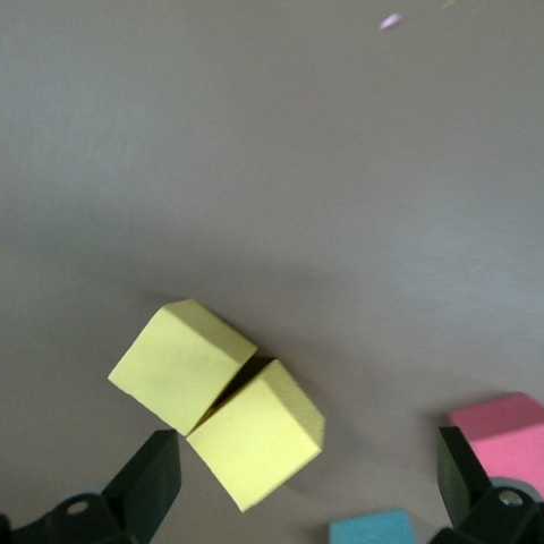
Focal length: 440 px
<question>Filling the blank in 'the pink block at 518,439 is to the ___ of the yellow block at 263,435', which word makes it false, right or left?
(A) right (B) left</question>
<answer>B</answer>
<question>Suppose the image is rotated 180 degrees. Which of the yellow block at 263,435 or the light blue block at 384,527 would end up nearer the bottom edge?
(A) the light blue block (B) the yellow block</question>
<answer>B</answer>
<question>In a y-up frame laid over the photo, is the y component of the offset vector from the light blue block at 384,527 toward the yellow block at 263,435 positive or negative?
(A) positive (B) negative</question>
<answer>A</answer>
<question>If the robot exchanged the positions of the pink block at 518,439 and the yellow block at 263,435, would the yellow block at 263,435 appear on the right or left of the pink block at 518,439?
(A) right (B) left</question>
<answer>A</answer>
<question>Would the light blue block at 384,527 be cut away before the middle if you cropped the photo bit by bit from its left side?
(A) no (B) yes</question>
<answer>A</answer>
